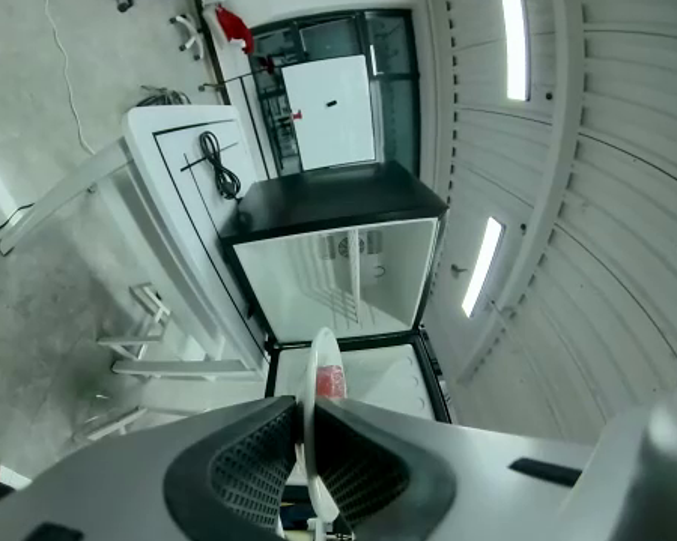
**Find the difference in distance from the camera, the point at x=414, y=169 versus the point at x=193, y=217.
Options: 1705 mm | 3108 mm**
3108 mm

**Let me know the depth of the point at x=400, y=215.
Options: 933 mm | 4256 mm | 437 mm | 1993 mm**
437 mm

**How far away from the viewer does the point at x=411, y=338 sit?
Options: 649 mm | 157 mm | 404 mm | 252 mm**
649 mm

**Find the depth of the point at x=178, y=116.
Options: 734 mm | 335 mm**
335 mm

